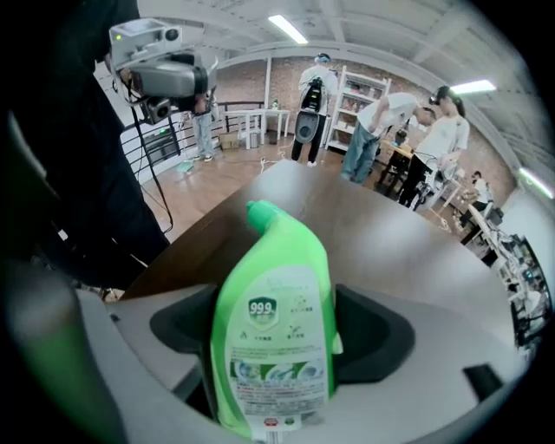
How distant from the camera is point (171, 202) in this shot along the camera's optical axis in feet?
4.304

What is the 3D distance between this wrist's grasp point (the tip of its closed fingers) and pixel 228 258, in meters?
0.071

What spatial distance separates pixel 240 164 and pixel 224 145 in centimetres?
99.2

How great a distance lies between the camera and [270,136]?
9.990ft

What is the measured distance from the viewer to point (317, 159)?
8.075 feet

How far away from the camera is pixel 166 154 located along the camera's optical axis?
187.9cm

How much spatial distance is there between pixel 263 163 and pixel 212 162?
2.868 ft

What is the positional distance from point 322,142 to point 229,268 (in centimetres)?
364.7

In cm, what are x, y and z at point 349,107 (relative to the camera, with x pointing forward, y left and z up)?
(218.8, -162.0, 254.3)

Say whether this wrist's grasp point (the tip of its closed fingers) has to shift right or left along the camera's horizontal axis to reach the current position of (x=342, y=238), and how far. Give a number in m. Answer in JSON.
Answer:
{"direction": "right", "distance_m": 0.102}

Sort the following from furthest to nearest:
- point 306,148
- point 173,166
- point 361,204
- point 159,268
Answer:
point 306,148
point 173,166
point 361,204
point 159,268

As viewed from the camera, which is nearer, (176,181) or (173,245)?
(173,245)

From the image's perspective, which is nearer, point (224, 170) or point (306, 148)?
point (224, 170)

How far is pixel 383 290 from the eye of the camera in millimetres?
127

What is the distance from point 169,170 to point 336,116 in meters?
3.751

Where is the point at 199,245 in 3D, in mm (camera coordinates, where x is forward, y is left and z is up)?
(161, 105, -35)

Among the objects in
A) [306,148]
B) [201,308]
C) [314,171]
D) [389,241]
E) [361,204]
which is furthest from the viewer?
[306,148]

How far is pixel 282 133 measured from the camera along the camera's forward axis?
339.8 centimetres

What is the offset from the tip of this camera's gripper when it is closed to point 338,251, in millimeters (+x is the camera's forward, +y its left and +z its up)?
(58, -90, 10)

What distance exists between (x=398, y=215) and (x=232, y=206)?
0.338m

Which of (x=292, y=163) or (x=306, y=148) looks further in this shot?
(x=306, y=148)

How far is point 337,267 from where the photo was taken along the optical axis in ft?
0.490

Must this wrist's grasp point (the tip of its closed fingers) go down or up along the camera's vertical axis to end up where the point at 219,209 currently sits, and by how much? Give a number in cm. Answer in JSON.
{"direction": "up", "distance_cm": 7.1}

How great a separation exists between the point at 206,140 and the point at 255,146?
995 millimetres

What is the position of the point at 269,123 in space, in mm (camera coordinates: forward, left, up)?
(3437, 244, 2942)

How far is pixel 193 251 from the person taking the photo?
0.509 feet

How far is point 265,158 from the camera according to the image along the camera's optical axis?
2.158 meters
